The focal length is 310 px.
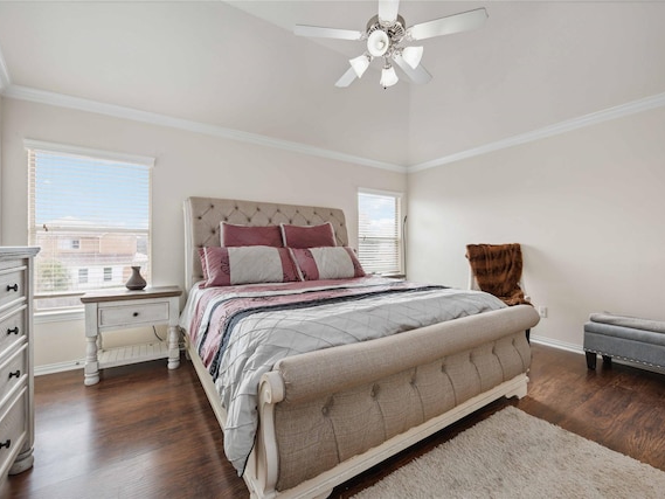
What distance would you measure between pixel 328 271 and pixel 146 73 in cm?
235

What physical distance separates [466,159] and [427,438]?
11.5ft

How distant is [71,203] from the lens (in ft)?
9.08

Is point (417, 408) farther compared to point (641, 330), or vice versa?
point (641, 330)

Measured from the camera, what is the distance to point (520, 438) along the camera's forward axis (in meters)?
1.66

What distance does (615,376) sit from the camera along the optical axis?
2.46 meters

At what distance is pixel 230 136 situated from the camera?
3459 millimetres

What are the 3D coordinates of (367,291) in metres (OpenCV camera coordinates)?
(0.25, 0.29, 2.15)

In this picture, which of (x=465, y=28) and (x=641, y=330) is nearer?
(x=465, y=28)

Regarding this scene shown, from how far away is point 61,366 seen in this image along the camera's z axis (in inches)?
107

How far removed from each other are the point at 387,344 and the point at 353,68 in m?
1.91

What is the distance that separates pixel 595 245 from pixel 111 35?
458 cm

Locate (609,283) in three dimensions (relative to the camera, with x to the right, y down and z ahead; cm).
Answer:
(267, 33, 287)

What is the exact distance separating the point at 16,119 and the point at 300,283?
2.64m

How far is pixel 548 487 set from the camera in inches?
52.3

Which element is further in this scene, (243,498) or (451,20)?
(451,20)

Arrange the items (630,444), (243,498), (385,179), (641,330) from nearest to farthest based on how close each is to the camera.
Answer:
1. (243,498)
2. (630,444)
3. (641,330)
4. (385,179)

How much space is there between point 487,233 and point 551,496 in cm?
302

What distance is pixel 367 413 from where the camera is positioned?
1.34 m

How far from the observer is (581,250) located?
3041mm

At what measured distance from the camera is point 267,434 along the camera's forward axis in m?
1.11

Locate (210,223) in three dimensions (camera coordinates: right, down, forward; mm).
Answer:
(-1228, -261, 3169)

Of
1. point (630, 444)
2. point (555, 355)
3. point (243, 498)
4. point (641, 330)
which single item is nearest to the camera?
point (243, 498)
